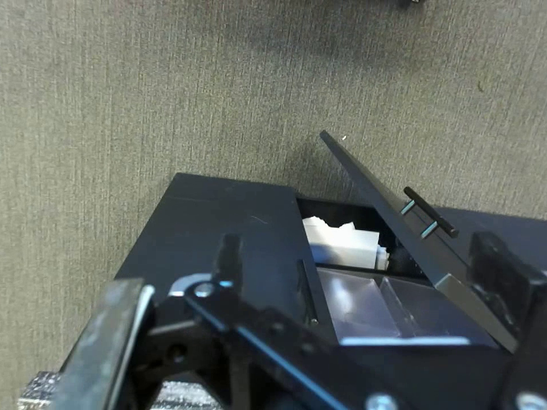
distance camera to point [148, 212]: 1.246 meters
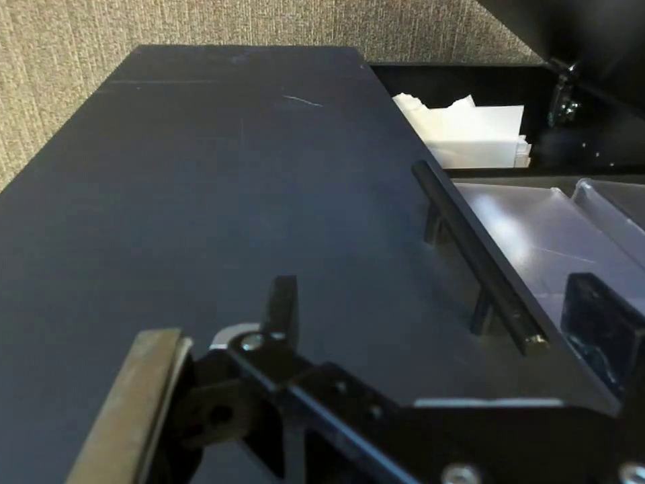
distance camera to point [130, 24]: 0.787 meters
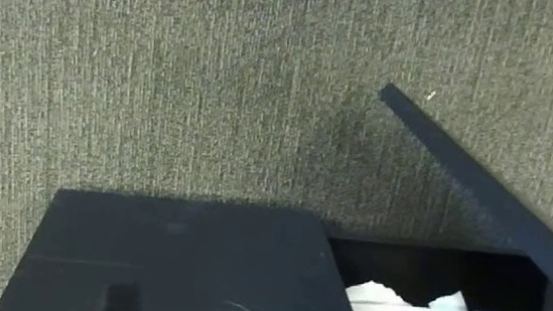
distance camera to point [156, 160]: 0.959 meters
